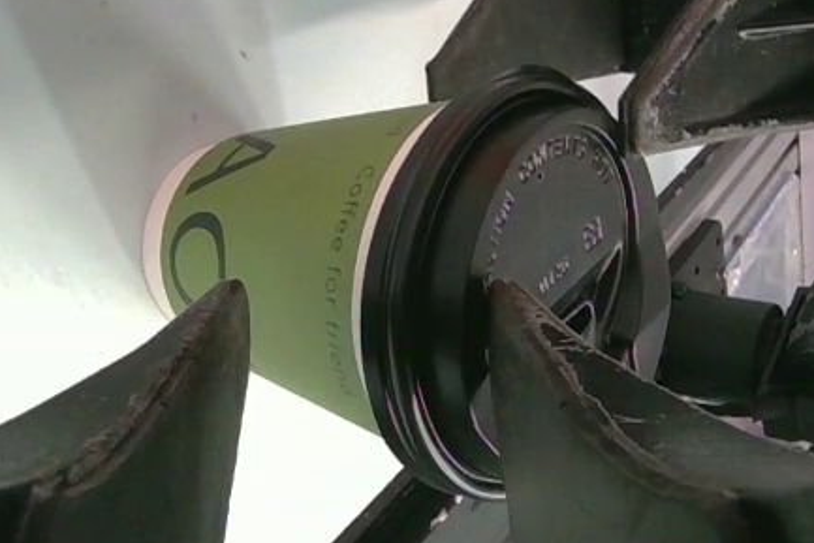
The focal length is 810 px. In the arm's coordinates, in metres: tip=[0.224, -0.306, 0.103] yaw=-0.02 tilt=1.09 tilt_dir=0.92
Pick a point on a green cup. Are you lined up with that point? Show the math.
Green cup: pixel (367, 217)
Spot straight below the gripper: (366, 298)
Offset right in the image ≈ 0.000 m
Offset up in the image ≈ 0.015 m
Image right, in the arm's axes = (cos(yaw), sin(yaw)) = (cos(-0.02), sin(-0.02)) = (1.000, -0.020)
Image up, in the arm's axes = (-sin(yaw), cos(yaw)) = (0.020, 1.000)
Move = offset right × image right + offset up × image up = 0.000 × (1.000, -0.020) + 0.015 × (0.020, 1.000) = (0.000, 0.015) m
Target = tip + move = (0.224, -0.306) + (0.000, 0.015) = (0.224, -0.291) m
Length of the move = √(0.000² + 0.015²) = 0.015 m
Lined up (within 0.02 m)? 0.015 < 0.02, so yes
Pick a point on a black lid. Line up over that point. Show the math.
Black lid: pixel (512, 194)
Spot straight below the gripper: (366, 298)
Offset right in the image ≈ 0.016 m
Offset up in the image ≈ 0.019 m
Image right, in the arm's axes = (cos(yaw), sin(yaw)) = (cos(-0.02), sin(-0.02)) = (1.000, -0.020)
Image up, in the arm's axes = (-sin(yaw), cos(yaw)) = (0.020, 1.000)
Move = offset right × image right + offset up × image up = 0.016 × (1.000, -0.020) + 0.019 × (0.020, 1.000) = (0.016, 0.019) m
Target = tip + move = (0.224, -0.306) + (0.016, 0.019) = (0.240, -0.287) m
Length of the move = √(0.016² + 0.019²) = 0.025 m
Lined up to begin with (within 0.02 m)? 0.025 ≥ 0.02, so no
